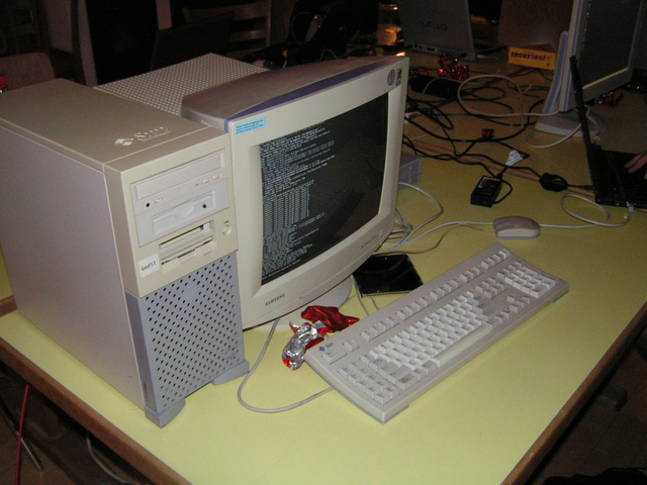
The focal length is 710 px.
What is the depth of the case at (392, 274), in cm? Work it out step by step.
Endpoints: (353, 277), (418, 272)
Actual size: about 12.6 cm
Apparent size = sqrt((418 - 353)^2 + (277 - 272)^2) = 65 px
Depth = focal length * actual size / apparent size = 710 * 12.6 / 65 = 137.6 cm
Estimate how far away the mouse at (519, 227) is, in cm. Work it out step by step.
Endpoints: (493, 227), (540, 227)
Actual size: about 10.2 cm
Apparent size = 540 - 493 = 47 px
Depth = focal length * actual size / apparent size = 710 * 10.2 / 47 = 154.1 cm
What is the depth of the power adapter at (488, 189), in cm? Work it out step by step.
Endpoints: (492, 176), (480, 206)
Actual size: about 7.6 cm
Apparent size = sqrt((492 - 480)^2 + (206 - 176)^2) = 32 px
Depth = focal length * actual size / apparent size = 710 * 7.6 / 32 = 168.6 cm
